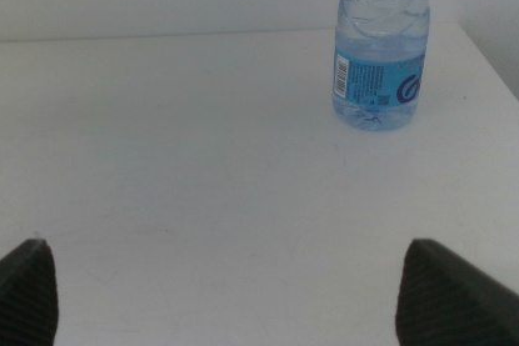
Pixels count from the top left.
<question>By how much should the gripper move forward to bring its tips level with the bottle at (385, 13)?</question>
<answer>Approximately 0.299 meters</answer>
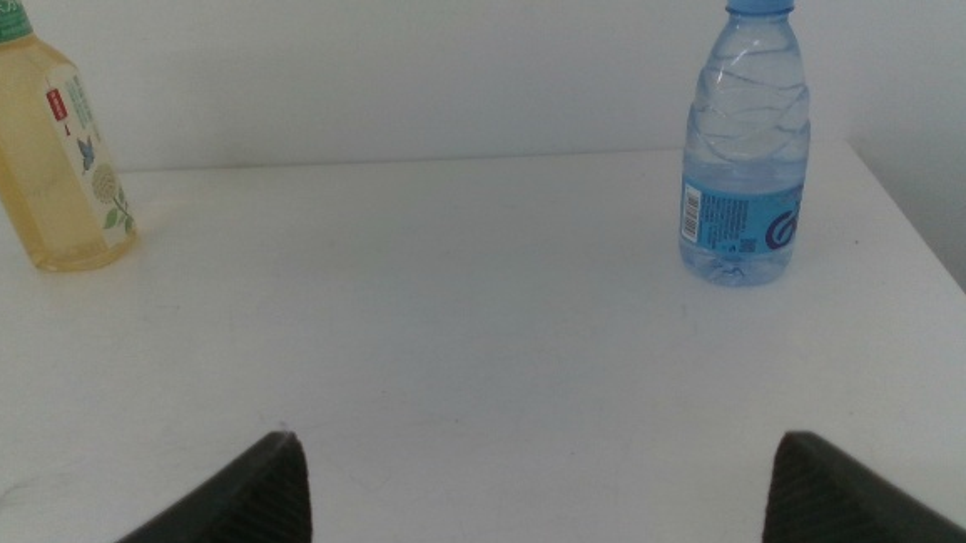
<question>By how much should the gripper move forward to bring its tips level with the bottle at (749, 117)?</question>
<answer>Approximately 0.299 meters</answer>
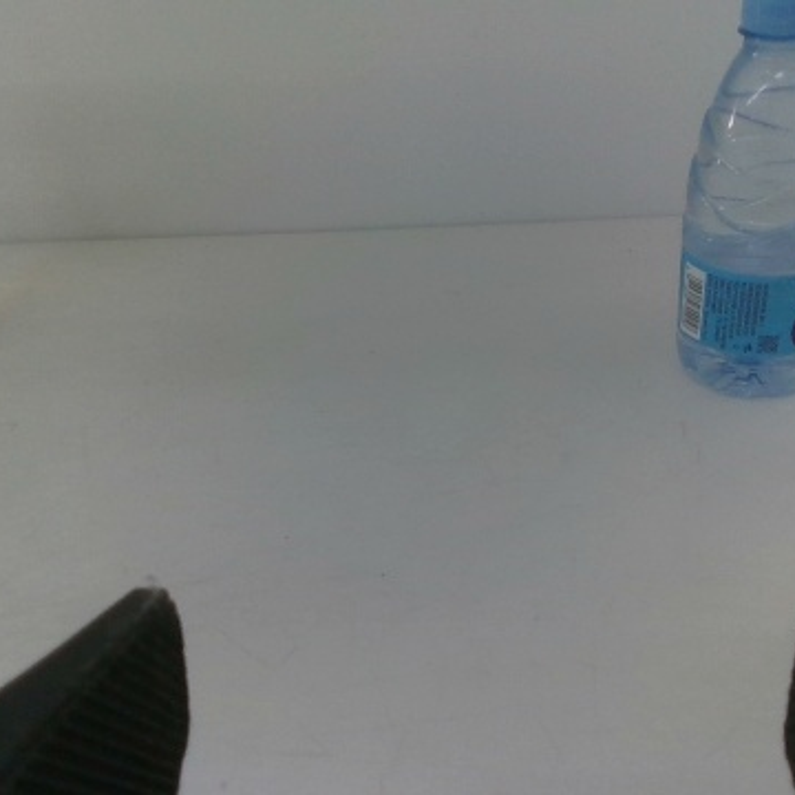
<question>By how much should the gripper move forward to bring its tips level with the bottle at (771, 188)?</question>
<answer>Approximately 0.298 meters</answer>
